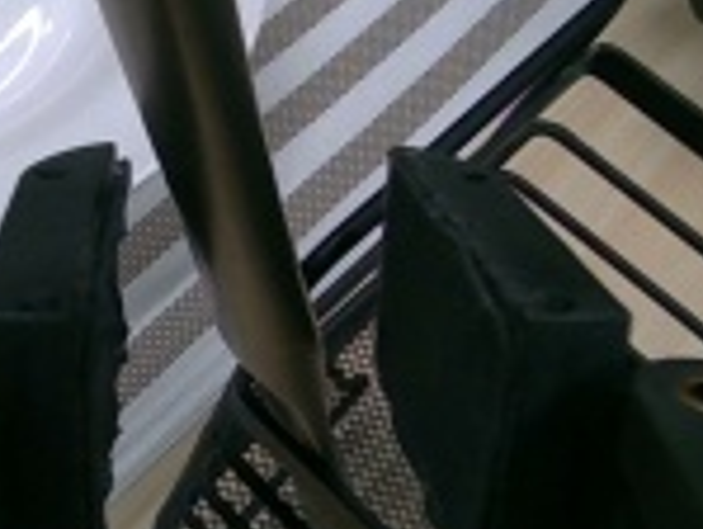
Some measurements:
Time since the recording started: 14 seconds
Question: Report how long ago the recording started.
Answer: 14 seconds

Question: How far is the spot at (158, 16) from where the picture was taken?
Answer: The camera is 5.7 centimetres from the spot at (158, 16).

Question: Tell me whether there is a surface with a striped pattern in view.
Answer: Yes, there is

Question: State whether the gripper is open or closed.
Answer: Open

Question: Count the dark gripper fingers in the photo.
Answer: Two

